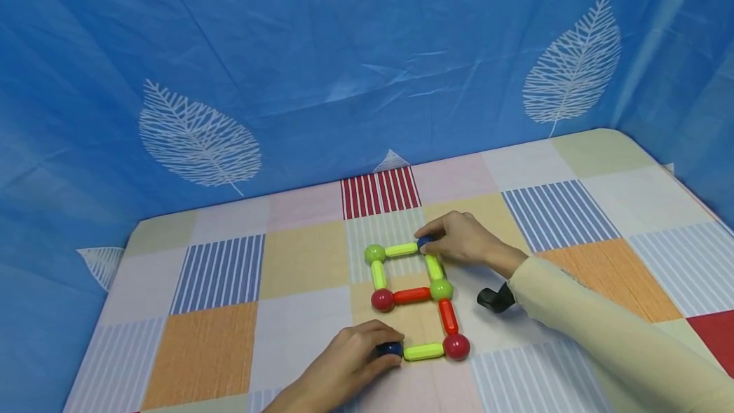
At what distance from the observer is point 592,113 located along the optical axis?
0.620 metres

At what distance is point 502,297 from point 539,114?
0.412 m

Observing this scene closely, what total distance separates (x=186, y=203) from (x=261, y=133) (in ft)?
0.809

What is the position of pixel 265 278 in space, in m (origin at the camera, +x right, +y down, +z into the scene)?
(-0.166, 0.133, 0.550)

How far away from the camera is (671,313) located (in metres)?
0.401

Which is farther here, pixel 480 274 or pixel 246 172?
pixel 246 172

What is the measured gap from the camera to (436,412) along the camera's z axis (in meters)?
0.380

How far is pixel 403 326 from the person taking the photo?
0.451 m

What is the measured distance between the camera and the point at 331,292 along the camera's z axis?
507 millimetres

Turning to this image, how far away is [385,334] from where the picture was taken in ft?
1.310

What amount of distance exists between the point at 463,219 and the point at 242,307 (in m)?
0.366

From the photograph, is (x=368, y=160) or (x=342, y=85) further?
(x=368, y=160)

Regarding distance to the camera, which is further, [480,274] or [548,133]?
[548,133]

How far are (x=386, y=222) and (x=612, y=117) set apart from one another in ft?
1.708

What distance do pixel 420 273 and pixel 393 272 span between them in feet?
0.143

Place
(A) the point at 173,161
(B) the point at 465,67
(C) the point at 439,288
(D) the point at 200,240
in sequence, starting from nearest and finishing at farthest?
(C) the point at 439,288 → (B) the point at 465,67 → (A) the point at 173,161 → (D) the point at 200,240

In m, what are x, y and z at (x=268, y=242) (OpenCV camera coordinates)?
(-0.175, 0.072, 0.599)

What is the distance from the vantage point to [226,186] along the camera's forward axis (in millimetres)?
635

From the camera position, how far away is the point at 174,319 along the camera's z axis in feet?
1.714

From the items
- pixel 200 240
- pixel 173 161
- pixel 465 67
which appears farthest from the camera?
pixel 200 240

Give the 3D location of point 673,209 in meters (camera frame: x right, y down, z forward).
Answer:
(0.495, 0.005, 0.497)

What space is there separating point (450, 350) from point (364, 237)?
0.247m

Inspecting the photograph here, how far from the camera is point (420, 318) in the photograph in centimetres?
45.2
